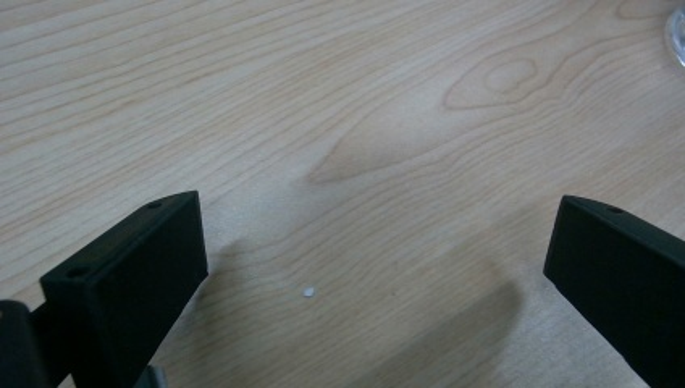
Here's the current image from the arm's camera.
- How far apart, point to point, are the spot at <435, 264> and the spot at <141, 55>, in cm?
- Around 12.9 centimeters
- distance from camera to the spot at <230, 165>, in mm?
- Around 114 millimeters
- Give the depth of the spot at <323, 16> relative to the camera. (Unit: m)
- Around 0.143 meters
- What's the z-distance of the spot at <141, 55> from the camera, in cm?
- Around 13.1 centimeters
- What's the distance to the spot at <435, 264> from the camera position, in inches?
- Around 4.1 inches
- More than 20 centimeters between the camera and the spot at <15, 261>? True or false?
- False
